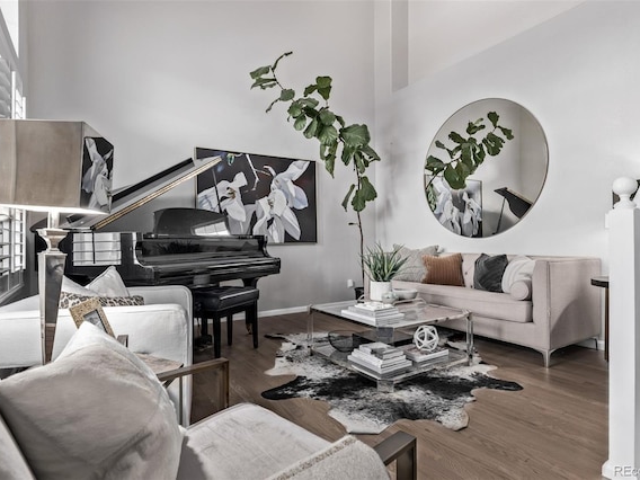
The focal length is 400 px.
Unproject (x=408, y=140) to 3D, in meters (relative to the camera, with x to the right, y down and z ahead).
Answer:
(1.20, -1.35, 5.33)

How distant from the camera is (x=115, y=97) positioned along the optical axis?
3966 mm

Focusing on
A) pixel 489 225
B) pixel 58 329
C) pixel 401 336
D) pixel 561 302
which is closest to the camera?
pixel 58 329

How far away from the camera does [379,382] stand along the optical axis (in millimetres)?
2393

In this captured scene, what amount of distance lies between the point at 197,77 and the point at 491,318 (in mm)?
3881

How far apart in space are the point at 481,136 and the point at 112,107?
12.7ft

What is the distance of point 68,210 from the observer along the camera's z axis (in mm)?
1261

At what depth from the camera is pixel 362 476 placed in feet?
2.43

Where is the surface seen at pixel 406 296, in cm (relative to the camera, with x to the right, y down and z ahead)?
(70, 46, 320)

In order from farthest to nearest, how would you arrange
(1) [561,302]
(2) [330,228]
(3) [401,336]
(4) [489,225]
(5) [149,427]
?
(2) [330,228]
(4) [489,225]
(3) [401,336]
(1) [561,302]
(5) [149,427]

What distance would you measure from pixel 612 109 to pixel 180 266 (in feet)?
12.5

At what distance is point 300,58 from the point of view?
5.11 metres

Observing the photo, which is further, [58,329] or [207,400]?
[207,400]

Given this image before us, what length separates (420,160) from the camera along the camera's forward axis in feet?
16.9

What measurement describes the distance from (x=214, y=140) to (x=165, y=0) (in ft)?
4.92

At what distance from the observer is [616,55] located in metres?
3.31

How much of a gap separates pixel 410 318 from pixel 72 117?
141 inches

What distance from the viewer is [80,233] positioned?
2.76m

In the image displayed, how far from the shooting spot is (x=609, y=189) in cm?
334

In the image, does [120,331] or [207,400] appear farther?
[207,400]

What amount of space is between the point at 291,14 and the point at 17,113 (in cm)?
341

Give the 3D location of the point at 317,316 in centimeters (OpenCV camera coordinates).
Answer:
(-3, 90, 466)
